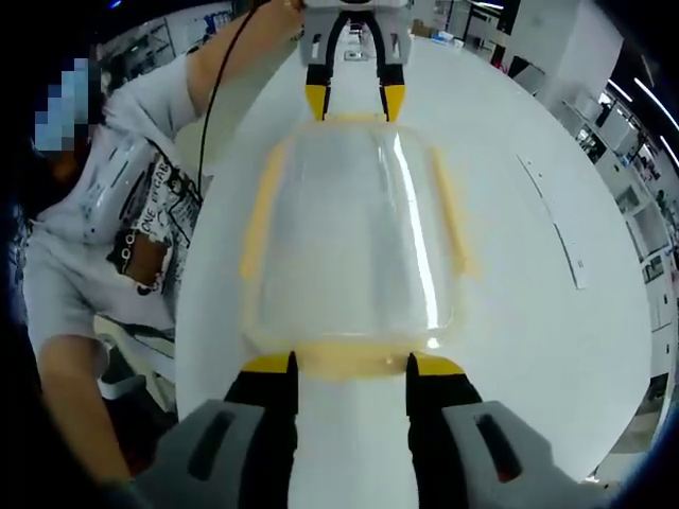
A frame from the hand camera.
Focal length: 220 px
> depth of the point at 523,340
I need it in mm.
195 mm
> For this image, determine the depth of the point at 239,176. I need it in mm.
287 mm
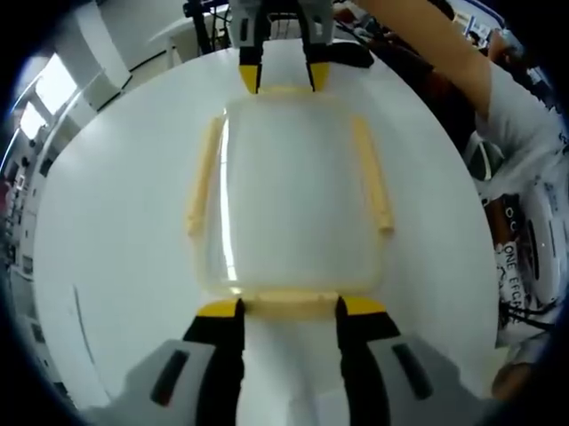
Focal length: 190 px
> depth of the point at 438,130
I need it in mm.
172 mm
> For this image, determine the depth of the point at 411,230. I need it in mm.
130 mm
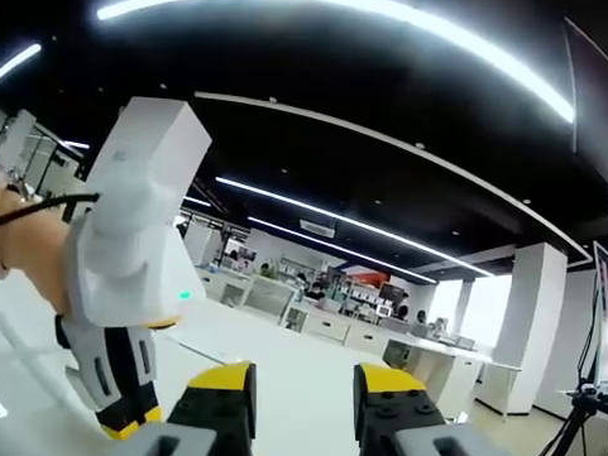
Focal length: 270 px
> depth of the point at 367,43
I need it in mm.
1652 mm
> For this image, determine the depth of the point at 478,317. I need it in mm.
4174 mm
